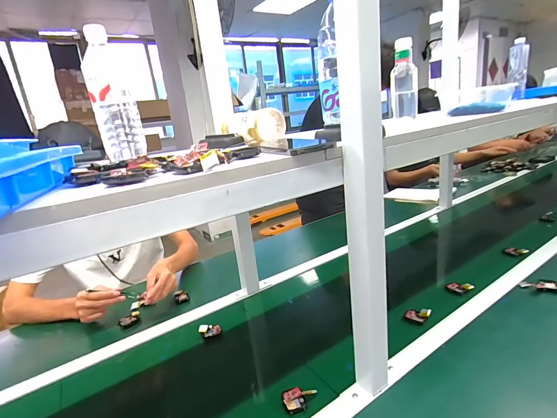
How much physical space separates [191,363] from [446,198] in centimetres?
113.2

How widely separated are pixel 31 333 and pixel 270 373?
634 mm

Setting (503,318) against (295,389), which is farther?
(503,318)

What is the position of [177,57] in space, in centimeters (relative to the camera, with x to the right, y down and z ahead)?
(-77.3, -115.9, 245.0)

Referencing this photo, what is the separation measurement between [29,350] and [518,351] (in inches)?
40.77

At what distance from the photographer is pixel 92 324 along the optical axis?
32.59 inches

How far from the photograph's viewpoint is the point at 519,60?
1146 mm

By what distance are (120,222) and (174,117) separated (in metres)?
2.631

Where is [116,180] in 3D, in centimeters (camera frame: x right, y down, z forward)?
(-16.4, -2.8, 32.4)

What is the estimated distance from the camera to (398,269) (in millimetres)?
1828

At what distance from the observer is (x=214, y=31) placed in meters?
0.715

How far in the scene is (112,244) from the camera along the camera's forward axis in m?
0.313

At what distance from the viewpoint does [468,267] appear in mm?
1044

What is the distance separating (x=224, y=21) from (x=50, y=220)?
2414 millimetres

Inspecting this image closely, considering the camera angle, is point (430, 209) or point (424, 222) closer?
point (430, 209)

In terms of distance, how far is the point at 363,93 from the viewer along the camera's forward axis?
0.404 meters

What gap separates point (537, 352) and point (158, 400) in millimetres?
1093

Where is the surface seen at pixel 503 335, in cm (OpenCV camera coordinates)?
(43.7, 24.5, 62.1)

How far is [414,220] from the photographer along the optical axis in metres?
1.409

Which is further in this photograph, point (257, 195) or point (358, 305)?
point (358, 305)

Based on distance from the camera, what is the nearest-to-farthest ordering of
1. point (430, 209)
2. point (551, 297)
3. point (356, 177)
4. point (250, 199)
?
point (250, 199)
point (356, 177)
point (551, 297)
point (430, 209)

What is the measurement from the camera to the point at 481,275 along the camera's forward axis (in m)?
1.004

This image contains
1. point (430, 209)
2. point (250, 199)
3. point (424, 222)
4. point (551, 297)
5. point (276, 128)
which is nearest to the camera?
point (250, 199)
